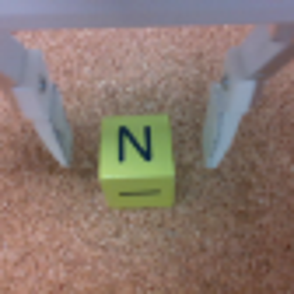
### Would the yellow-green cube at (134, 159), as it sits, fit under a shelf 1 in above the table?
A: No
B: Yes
A

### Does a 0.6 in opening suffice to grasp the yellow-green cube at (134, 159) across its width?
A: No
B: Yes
A

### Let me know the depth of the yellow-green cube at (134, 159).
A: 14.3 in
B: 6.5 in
B

